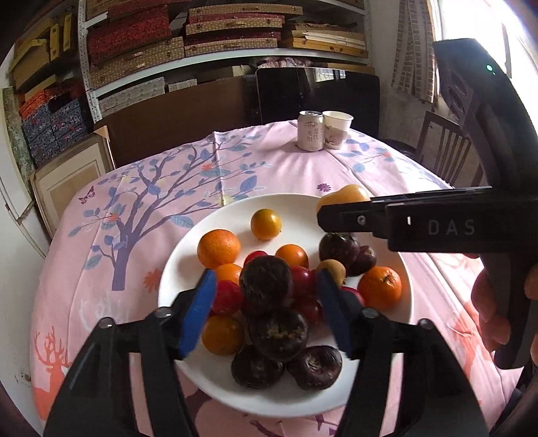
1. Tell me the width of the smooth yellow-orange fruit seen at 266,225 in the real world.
Roughly 36 millimetres.
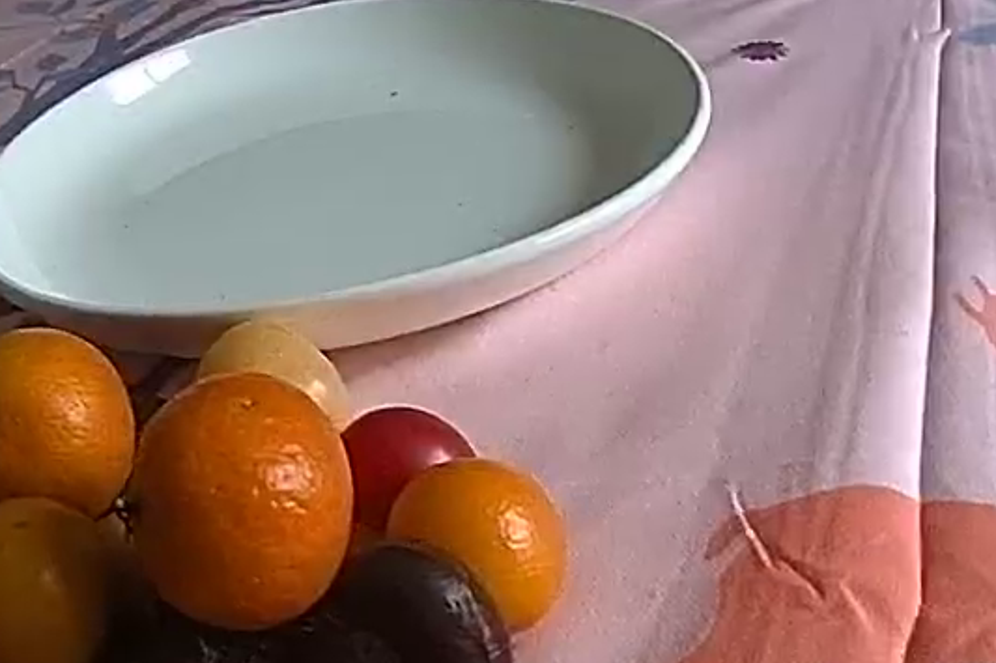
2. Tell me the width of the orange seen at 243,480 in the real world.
Roughly 39 millimetres.
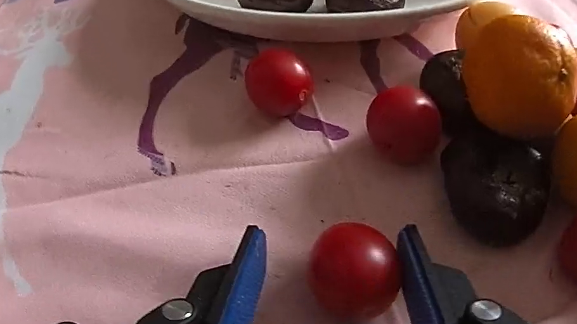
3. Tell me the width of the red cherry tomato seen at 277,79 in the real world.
Roughly 27 millimetres.
